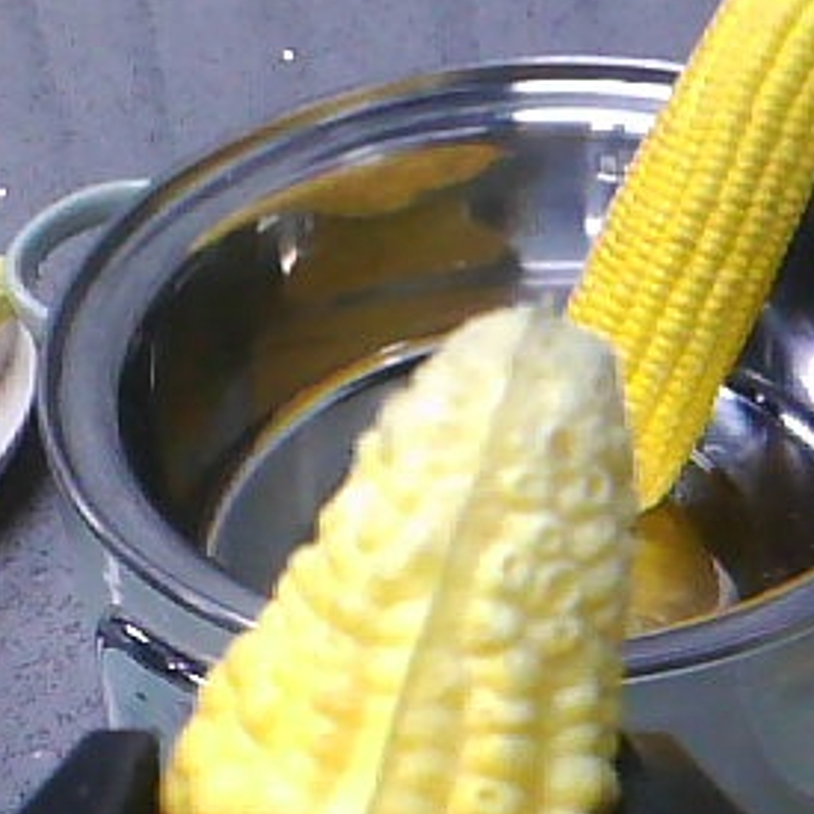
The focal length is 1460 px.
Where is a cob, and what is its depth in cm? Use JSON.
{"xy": [711, 202], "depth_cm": 37.5}
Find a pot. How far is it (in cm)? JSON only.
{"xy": [256, 291], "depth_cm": 42.5}
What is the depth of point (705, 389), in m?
0.38
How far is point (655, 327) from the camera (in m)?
0.38
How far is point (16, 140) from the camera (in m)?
0.72
